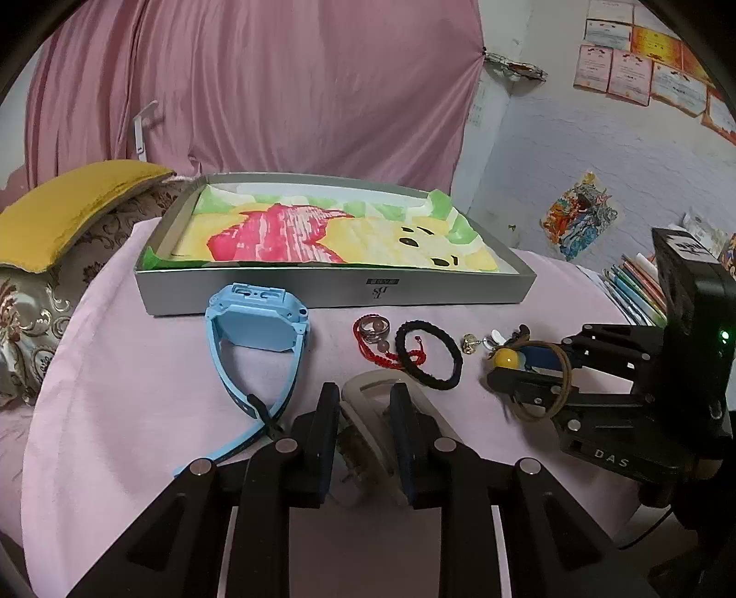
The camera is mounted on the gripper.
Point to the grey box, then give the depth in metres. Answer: column 460, row 290, 0.222 meters
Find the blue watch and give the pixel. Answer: column 257, row 322
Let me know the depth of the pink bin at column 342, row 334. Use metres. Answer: I can't spot any pink bin.
